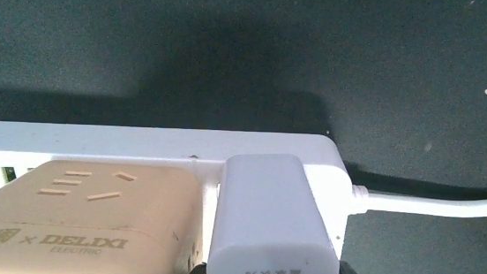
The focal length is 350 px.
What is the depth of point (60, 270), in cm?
6.5
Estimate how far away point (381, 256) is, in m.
0.170
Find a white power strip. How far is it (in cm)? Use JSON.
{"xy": [19, 146], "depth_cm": 11.9}
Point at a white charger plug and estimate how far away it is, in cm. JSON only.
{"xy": [273, 265], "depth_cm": 7.4}
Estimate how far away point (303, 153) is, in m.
0.125
